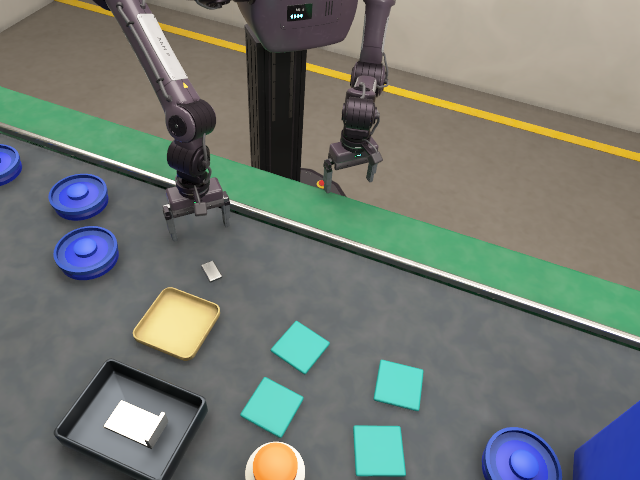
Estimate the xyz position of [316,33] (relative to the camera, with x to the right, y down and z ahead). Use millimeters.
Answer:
(-9, -527, 1327)

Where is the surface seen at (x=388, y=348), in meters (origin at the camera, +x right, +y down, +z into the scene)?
(0.135, 0.214, 1.026)

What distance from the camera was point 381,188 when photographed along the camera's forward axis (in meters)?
2.473

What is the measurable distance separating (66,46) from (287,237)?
2634 mm

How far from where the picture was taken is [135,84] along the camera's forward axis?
2.886 metres

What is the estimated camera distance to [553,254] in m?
2.274

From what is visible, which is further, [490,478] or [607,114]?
[607,114]

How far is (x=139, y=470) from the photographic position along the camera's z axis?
843 millimetres

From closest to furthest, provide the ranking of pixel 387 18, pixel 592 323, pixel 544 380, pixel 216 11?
pixel 544 380 < pixel 592 323 < pixel 387 18 < pixel 216 11

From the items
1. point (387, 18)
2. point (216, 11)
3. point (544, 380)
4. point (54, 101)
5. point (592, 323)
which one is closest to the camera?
point (544, 380)

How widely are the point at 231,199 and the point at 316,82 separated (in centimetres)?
193.7

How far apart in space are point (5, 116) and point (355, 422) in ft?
4.063

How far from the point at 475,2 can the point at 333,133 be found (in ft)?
3.349

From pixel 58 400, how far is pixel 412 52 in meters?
2.746

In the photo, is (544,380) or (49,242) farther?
(49,242)

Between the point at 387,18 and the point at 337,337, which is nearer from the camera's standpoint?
the point at 337,337

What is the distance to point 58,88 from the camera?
2814mm

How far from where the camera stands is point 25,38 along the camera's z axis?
3115 mm

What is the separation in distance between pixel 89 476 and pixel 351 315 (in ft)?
1.782

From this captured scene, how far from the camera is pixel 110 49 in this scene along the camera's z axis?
10.169 feet

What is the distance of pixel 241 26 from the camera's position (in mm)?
3364

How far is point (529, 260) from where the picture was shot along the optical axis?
121.0 centimetres

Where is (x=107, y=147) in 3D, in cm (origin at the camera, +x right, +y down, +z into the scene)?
(-55.8, -24.3, 136.6)
